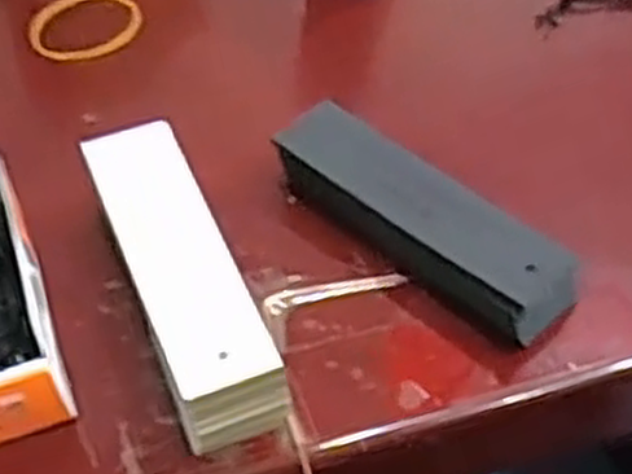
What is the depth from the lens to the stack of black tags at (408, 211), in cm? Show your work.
Opposite edges: (283, 128), (565, 315)
Real span parallel to the image plane ~ 12.8 cm
Span in pixels = sqrt((565 - 283)**2 + (315 - 128)**2) = 338 px
Focal length ~ 1040 px
Distance = focal length * real span / span in pixels = 1040 * 12.8 / 338 = 39.4 cm
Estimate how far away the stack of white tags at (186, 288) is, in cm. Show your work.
Opposite edges: (133, 126), (248, 438)
Real span parallel to the image plane ~ 11.8 cm
Span in pixels = sqrt((248 - 133)**2 + (438 - 126)**2) = 333 px
Distance = focal length * real span / span in pixels = 1040 * 11.8 / 333 = 36.9 cm
